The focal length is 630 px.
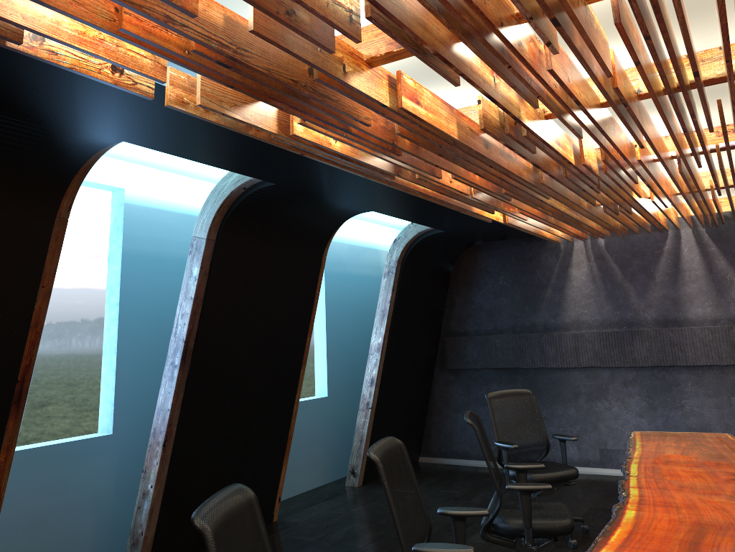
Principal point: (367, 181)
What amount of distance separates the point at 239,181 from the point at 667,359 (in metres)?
5.76

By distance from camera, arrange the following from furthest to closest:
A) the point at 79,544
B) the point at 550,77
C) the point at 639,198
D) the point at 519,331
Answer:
the point at 519,331, the point at 639,198, the point at 79,544, the point at 550,77

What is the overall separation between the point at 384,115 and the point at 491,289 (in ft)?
20.5

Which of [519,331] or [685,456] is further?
[519,331]

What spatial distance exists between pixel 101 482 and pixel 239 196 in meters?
2.73

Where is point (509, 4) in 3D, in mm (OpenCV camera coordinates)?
(596, -738, 2631)

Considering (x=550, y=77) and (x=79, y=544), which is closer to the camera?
(x=550, y=77)

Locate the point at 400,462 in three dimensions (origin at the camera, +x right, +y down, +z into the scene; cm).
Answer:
(19, 157, 353)

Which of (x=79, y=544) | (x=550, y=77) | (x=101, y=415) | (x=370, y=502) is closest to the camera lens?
(x=550, y=77)

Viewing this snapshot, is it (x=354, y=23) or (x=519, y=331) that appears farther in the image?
(x=519, y=331)

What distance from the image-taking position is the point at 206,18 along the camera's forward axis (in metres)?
2.45

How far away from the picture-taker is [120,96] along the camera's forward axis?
3232 millimetres

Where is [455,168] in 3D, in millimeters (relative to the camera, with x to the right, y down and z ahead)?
(640, -94, 4584)

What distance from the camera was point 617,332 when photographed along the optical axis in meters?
8.05

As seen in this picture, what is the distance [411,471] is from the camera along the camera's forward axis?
3.64 m

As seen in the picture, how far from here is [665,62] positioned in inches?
122

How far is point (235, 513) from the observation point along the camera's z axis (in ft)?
8.14

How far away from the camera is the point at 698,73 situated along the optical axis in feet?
9.64

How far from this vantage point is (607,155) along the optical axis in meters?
4.48

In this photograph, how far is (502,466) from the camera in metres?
5.86

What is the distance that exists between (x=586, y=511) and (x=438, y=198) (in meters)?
3.65

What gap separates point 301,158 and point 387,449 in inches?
78.9

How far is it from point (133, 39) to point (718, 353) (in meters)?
7.57
